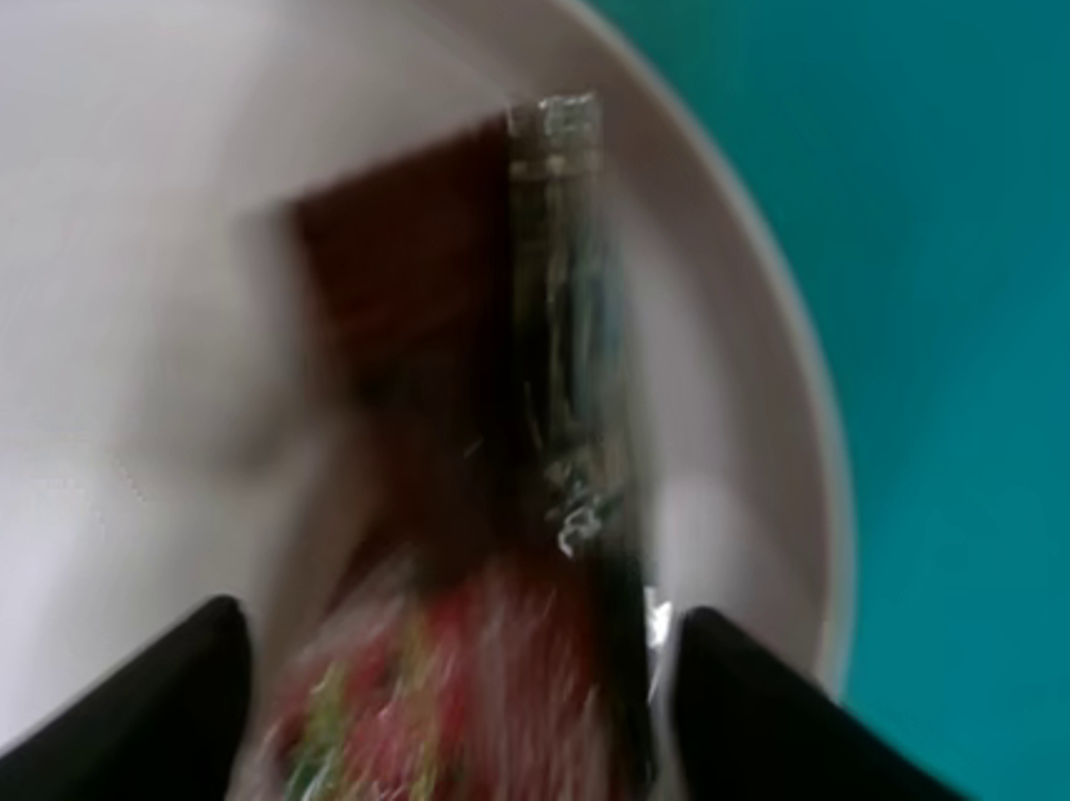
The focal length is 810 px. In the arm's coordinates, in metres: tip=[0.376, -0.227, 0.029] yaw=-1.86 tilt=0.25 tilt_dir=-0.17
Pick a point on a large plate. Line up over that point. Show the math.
Large plate: pixel (1, 93)
Spot straight below the gripper: (459, 623)
Gap right in the image: about -0.060 m
Gap up in the image: about 0.064 m
Image right, in the arm's axes = (cos(yaw), sin(yaw)) = (cos(-1.86), sin(-1.86)) = (-0.285, -0.958)
Image up, in the arm's axes = (-sin(yaw), cos(yaw)) = (0.958, -0.285)
Move = gap right * image right + gap up * image up = -0.060 * (-0.285, -0.958) + 0.064 * (0.958, -0.285) = (0.078, 0.039) m
Target = tip + move = (0.376, -0.227) + (0.078, 0.039) = (0.454, -0.188) m
Length of the move = sqrt(0.078^2 + 0.039^2) = 0.087 m
Lined up before the move (within 0.02 m)? 0.087 >= 0.02, so no
